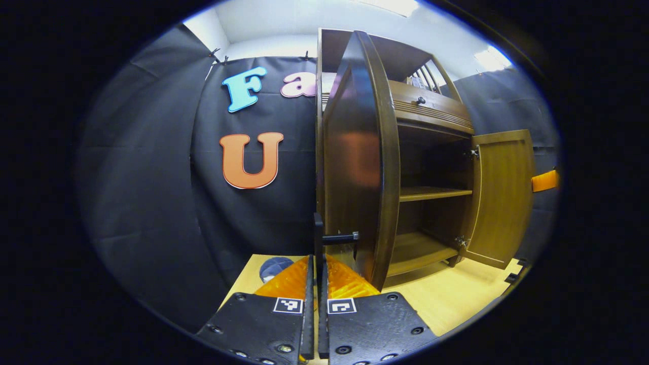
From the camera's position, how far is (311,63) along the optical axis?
0.708 metres

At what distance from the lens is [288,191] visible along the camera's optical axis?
73.1cm

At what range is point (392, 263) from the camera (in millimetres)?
476

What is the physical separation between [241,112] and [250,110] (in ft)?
0.166

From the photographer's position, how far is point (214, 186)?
25.45 inches

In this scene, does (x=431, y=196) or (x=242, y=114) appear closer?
(x=431, y=196)

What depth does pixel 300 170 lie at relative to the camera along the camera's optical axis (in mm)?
736

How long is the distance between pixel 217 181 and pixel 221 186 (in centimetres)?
3.2

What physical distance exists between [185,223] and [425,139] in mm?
1025

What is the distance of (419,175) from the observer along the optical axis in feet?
2.297

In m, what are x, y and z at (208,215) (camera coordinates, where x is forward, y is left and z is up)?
(0.648, 0.555, -0.168)

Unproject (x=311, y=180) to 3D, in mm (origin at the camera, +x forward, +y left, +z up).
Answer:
(749, 46, 24)

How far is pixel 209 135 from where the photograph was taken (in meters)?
0.613

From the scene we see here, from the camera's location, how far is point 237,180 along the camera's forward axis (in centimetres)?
67.4

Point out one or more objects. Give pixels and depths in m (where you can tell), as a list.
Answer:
- bench [446,299]
- plush toy [274,267]: 0.305 m

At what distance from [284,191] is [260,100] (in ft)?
1.776

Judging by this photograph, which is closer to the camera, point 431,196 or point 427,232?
point 431,196

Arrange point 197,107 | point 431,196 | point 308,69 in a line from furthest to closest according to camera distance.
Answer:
point 308,69, point 197,107, point 431,196
